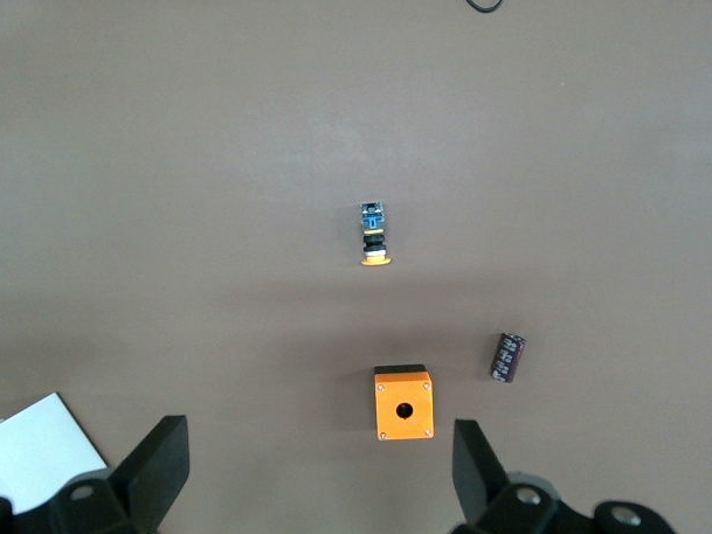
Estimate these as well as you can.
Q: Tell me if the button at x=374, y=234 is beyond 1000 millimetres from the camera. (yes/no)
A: No.
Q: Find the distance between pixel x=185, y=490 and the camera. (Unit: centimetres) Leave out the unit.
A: 66.7
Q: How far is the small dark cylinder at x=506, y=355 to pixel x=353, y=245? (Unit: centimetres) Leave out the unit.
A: 25.2
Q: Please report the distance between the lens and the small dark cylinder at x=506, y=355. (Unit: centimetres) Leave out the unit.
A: 60.4
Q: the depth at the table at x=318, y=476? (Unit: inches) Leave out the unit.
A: 26.0
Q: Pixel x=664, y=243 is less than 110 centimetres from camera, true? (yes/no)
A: Yes.
